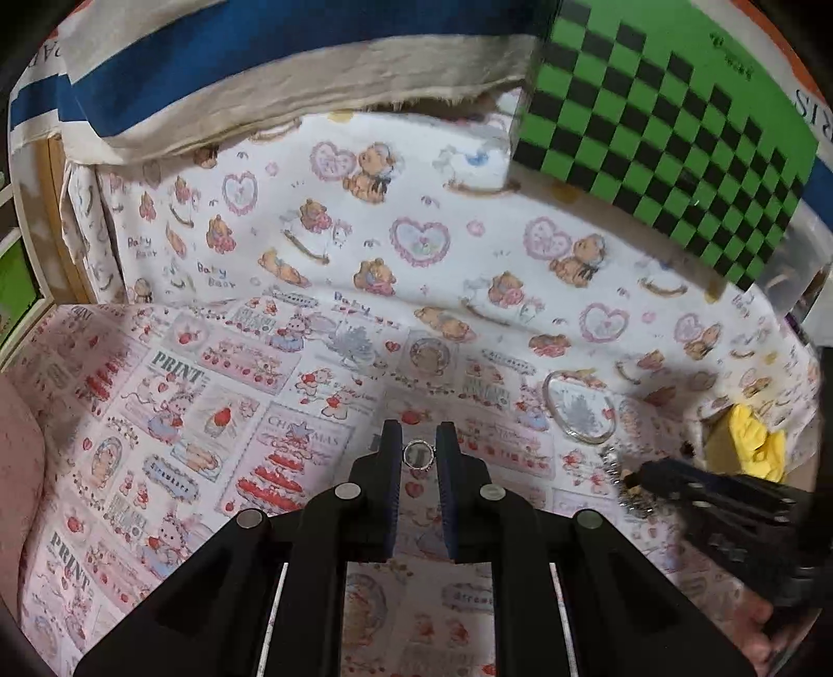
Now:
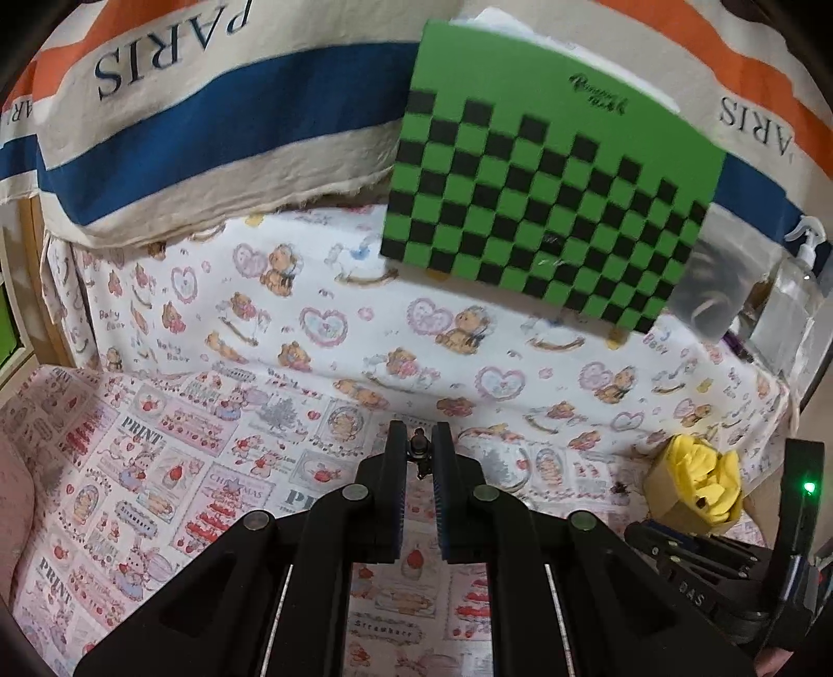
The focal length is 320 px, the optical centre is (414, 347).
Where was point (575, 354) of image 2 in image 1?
[676, 302]
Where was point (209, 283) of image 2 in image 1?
[273, 188]
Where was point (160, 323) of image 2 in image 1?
[203, 243]
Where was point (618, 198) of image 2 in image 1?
[743, 155]
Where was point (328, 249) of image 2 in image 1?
[438, 150]
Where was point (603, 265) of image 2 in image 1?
[724, 214]
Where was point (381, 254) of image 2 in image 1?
[514, 159]
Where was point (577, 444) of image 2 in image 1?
[653, 399]
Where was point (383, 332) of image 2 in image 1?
[493, 252]
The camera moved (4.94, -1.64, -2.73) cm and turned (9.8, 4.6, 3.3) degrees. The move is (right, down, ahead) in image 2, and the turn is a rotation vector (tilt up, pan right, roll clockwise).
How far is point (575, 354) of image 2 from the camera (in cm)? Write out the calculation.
Same point in image 1: (676, 302)
Lens distortion: too large to triangulate
Depth by eye ≈ 20.6 cm
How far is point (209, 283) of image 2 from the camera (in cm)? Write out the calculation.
Same point in image 1: (273, 188)
Lens distortion: too large to triangulate
Depth by eye ≈ 21.1 cm
